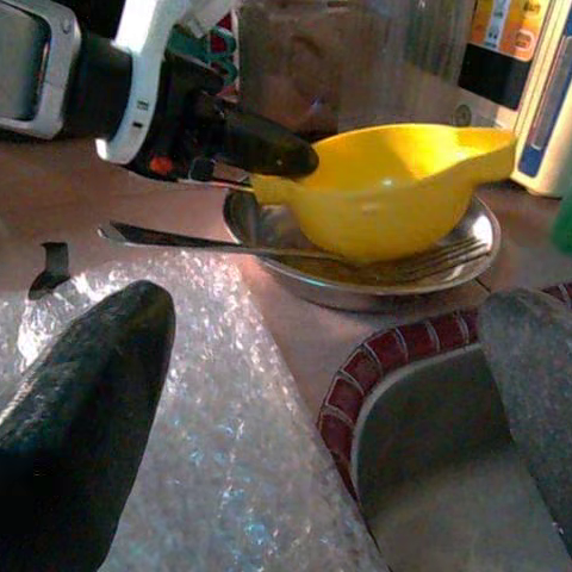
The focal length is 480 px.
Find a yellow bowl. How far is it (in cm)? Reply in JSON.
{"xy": [365, 219], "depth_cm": 23.8}
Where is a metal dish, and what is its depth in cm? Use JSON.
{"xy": [333, 285], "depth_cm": 24.0}
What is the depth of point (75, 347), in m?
0.069
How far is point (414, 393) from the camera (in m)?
0.257
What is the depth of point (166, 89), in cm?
21.7
